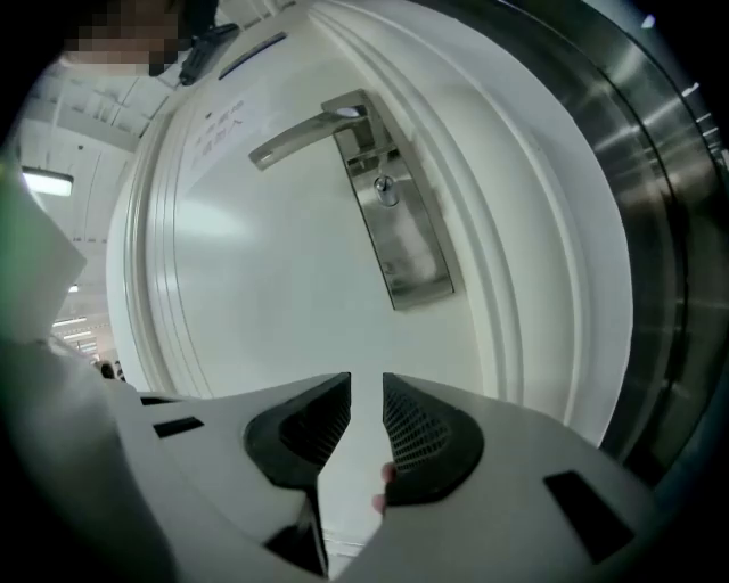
What distance separates the handle at pixel (299, 139) from the white door at pixel (261, 286)? In cm, please. Number only.

19.1

Depth estimate for the handle at pixel (299, 139), please. In cm, please. Number only.

13.2

what is distance between the key at pixel (386, 191) and the lock plate at pixel (401, 245)
In cm, please. Number only.

6.4

Please tell me the depth of the key at pixel (386, 191) as seen from the camera. In cm, please. Number only.

17.6

For this image, is the lock plate at pixel (401, 245) less than 10 cm away from the camera? True or false?

false

